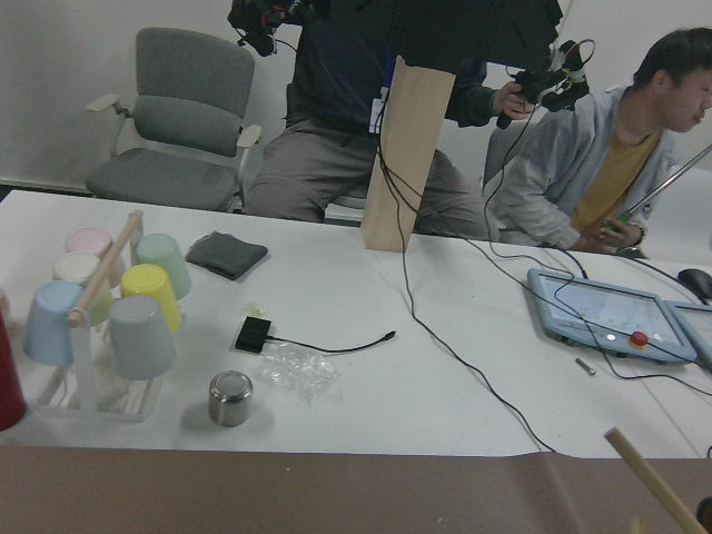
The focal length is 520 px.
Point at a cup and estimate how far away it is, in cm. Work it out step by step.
Location: (157, 249)
Edges: (142, 237), (191, 283)
Span in pixels = √((191 − 142)² + (283 − 237)²) = 67 px
Actual span ≈ 9.7 cm
Depth = focal length × actual span / span in pixels = 520 × 9.7 / 67 = 75.3 cm
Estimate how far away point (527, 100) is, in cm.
109.6
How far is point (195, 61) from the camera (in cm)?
176.3
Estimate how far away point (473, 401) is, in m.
0.83
